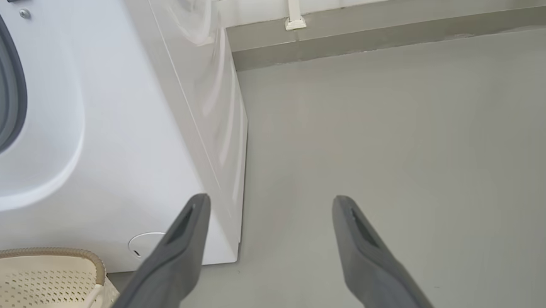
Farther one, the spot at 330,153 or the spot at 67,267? spot at 330,153
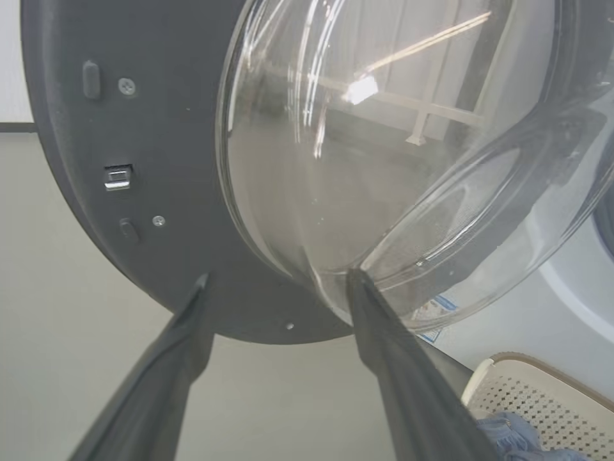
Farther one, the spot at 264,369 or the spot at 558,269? spot at 264,369
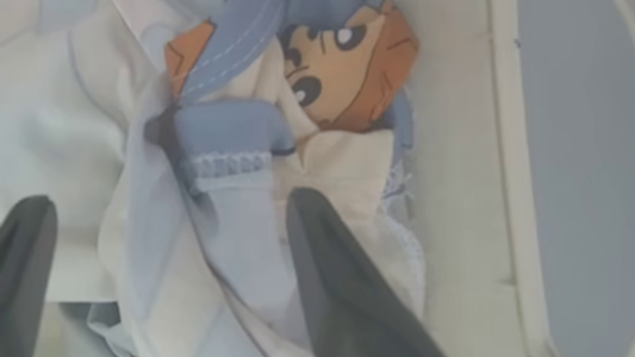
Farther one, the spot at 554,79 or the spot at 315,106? spot at 554,79
